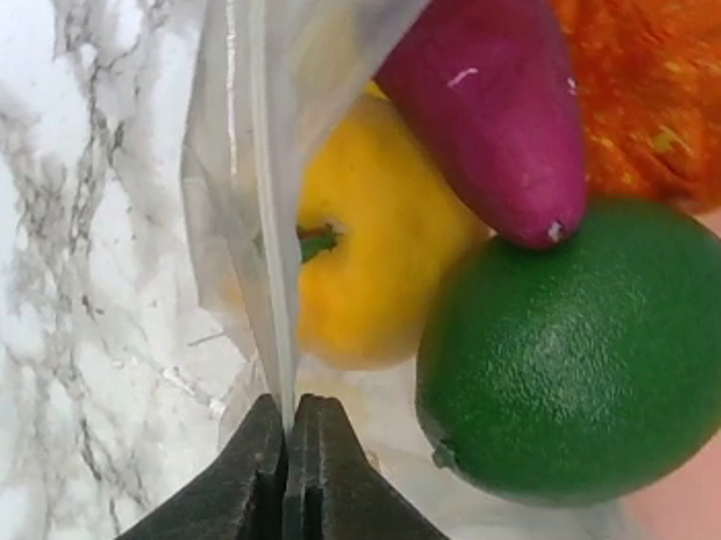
Q1. Distance from the spot at column 322, row 339 to the spot at column 93, row 503? (Unit: millimetres) Leave out the unit.
A1. 219

Q2. Tell me whether the spot at column 155, row 273 is closer to the camera than the spot at column 322, row 339. True or false?
A2. false

Q3. The spot at column 507, row 69 and the spot at column 93, row 503: which is further from the camera?
A3. spot at column 93, row 503

Q4. For this image, is the spot at column 581, row 365 less than 300 millimetres away from the camera? True or false?
A4. true

Q5. The spot at column 623, row 372 is how far from the camera? (Unit: millimetres) Leave out the unit.
A5. 169

